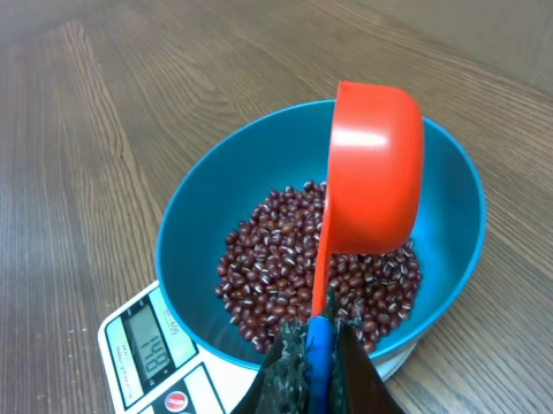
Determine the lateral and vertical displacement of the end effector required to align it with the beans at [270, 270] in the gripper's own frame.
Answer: Left 35 mm, then down 54 mm.
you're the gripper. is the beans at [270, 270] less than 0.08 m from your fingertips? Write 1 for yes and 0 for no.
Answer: 0
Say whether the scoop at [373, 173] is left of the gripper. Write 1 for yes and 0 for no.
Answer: 0
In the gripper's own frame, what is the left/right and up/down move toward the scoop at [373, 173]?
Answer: Right 15 mm, then up 29 mm.
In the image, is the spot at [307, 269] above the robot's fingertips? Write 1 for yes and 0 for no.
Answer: 1.
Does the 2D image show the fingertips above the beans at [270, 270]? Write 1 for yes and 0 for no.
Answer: 0.
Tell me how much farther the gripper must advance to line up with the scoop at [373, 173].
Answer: 46 mm.
